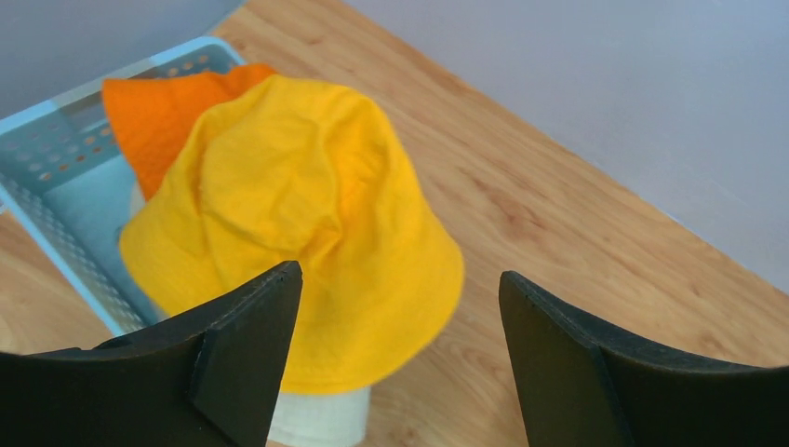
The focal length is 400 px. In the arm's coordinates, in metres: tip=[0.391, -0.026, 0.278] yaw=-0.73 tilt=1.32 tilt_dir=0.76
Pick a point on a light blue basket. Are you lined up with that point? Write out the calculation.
Light blue basket: pixel (67, 176)
Spot straight below the gripper: (341, 336)
Offset right in the image ≈ -0.244 m
Offset up in the image ≈ 0.142 m
Image right, in the arm's axes = (cos(yaw), sin(yaw)) = (cos(-0.73), sin(-0.73)) = (0.745, -0.667)
Image up, in the arm's axes = (-sin(yaw), cos(yaw)) = (0.667, 0.745)
Move = offset right · image right + offset up · image up = -0.244 · (0.745, -0.667) + 0.142 · (0.667, 0.745) = (-0.087, 0.269) m
Target = tip + move = (0.391, -0.026) + (-0.087, 0.269) = (0.304, 0.243) m
Length of the move = √((-0.087)² + 0.269²) = 0.283 m
Lined up (within 0.02 m)? 0.283 ≥ 0.02, so no
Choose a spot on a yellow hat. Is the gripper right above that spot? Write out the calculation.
Yellow hat: pixel (291, 185)
Spot straight below the gripper: (341, 336)
Offset right in the image ≈ -0.045 m
Offset up in the image ≈ 0.091 m
Image right, in the arm's axes = (cos(yaw), sin(yaw)) = (cos(-0.73), sin(-0.73)) = (0.745, -0.667)
Image up, in the arm's axes = (-sin(yaw), cos(yaw)) = (0.667, 0.745)
Move = offset right · image right + offset up · image up = -0.045 · (0.745, -0.667) + 0.091 · (0.667, 0.745) = (0.027, 0.098) m
Target = tip + move = (0.391, -0.026) + (0.027, 0.098) = (0.418, 0.072) m
Length of the move = √(0.027² + 0.098²) = 0.102 m
Lined up (within 0.02 m)? 0.102 ≥ 0.02, so no
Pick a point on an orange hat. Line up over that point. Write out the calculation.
Orange hat: pixel (154, 107)
Spot straight below the gripper: (341, 336)
Offset right in the image ≈ -0.159 m
Offset up in the image ≈ 0.168 m
Image right, in the arm's axes = (cos(yaw), sin(yaw)) = (cos(-0.73), sin(-0.73)) = (0.745, -0.667)
Image up, in the arm's axes = (-sin(yaw), cos(yaw)) = (0.667, 0.745)
Move = offset right · image right + offset up · image up = -0.159 · (0.745, -0.667) + 0.168 · (0.667, 0.745) = (-0.006, 0.231) m
Target = tip + move = (0.391, -0.026) + (-0.006, 0.231) = (0.385, 0.205) m
Length of the move = √((-0.006)² + 0.231²) = 0.231 m
Lined up before the move (within 0.02 m)? 0.231 ≥ 0.02, so no
